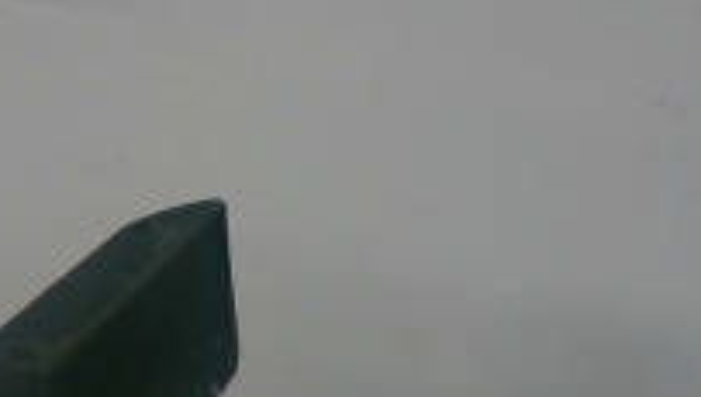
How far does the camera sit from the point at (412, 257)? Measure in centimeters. about 20.0 centimeters
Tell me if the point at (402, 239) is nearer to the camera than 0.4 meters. yes
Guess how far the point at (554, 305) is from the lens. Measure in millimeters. about 185 millimeters
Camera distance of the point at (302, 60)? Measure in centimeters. about 25.6 centimeters
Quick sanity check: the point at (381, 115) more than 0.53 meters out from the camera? no
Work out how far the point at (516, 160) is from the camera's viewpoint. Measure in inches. about 8.5 inches
